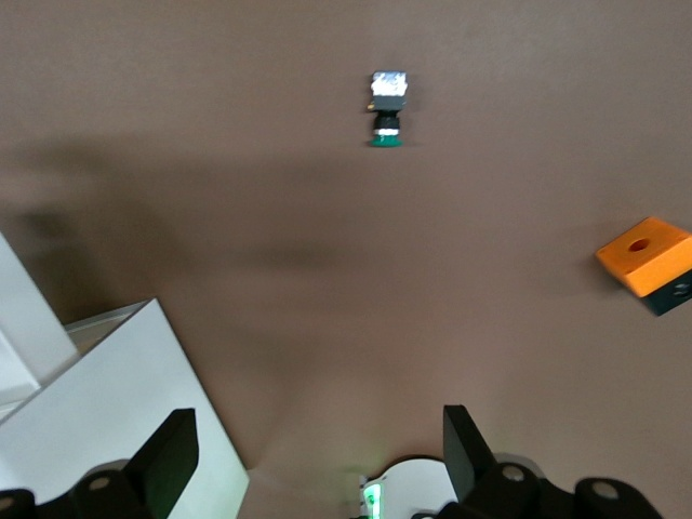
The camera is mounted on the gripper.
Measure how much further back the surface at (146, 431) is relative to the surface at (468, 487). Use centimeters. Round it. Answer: 39
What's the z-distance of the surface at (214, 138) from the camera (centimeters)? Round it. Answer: 51
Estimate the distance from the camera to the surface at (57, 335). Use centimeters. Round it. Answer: 45
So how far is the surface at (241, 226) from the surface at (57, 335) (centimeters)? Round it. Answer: 24
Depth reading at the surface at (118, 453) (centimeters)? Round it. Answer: 46
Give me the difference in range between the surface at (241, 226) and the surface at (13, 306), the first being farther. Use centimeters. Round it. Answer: 14
